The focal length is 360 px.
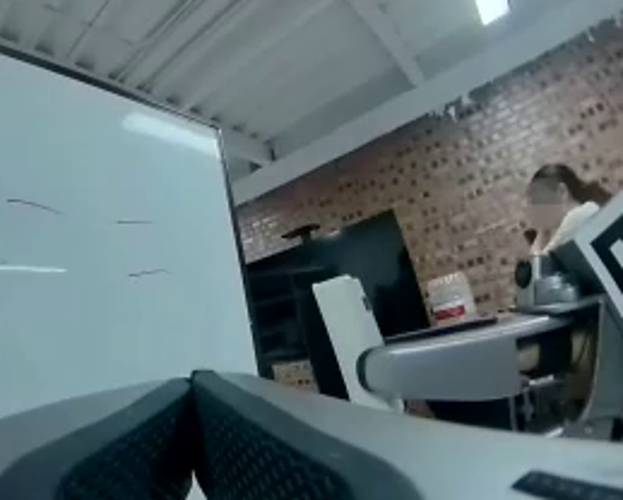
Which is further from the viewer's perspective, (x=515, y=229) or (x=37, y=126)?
(x=515, y=229)

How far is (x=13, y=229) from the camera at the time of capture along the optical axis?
14.11 inches

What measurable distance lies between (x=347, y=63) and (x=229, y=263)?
6.722 ft

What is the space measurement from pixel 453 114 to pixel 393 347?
2643 millimetres

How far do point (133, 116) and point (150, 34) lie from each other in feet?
4.560

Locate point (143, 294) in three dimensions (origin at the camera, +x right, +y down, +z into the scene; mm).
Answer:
(-253, 75, 518)

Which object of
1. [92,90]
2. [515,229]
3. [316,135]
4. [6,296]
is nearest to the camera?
[6,296]

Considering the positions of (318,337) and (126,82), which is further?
(126,82)

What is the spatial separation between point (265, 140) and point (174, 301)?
2.556 metres

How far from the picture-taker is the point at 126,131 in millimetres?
566

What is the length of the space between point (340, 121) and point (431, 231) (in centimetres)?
104.2

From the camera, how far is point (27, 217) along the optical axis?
0.379 m

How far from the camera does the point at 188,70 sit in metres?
1.902

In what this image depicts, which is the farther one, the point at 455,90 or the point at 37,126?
the point at 455,90

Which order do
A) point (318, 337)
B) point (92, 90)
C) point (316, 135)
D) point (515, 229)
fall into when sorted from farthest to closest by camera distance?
point (316, 135) → point (515, 229) → point (92, 90) → point (318, 337)

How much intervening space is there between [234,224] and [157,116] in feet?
0.921

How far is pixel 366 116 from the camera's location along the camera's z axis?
2.642m

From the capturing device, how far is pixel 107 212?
49.4 cm

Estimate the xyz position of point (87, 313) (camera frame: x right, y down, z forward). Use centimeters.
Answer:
(-29.6, 9.6, 42.9)

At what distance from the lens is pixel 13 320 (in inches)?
13.27

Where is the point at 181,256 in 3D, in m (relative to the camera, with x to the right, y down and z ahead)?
(-0.223, 0.014, 0.607)

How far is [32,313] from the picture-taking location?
360mm

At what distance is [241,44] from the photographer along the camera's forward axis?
1.845 m
